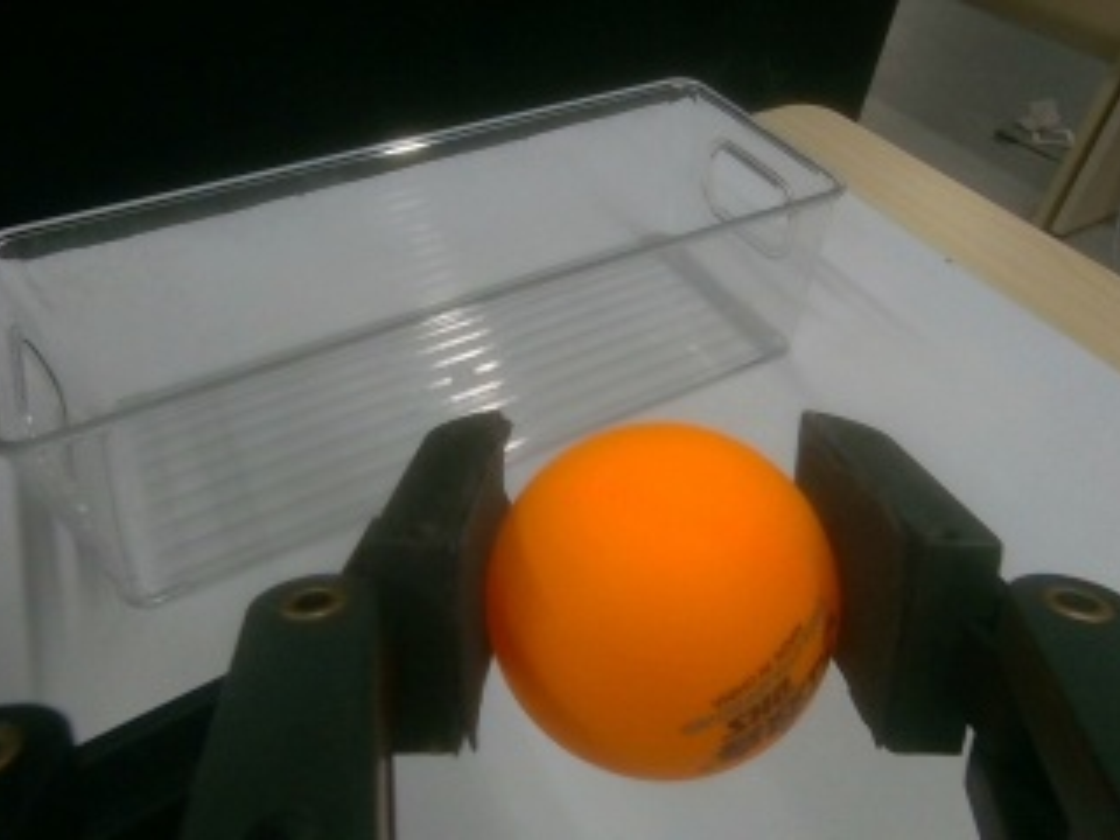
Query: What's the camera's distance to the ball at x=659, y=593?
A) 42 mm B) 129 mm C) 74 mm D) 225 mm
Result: C
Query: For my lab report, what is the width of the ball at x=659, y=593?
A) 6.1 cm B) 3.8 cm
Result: B
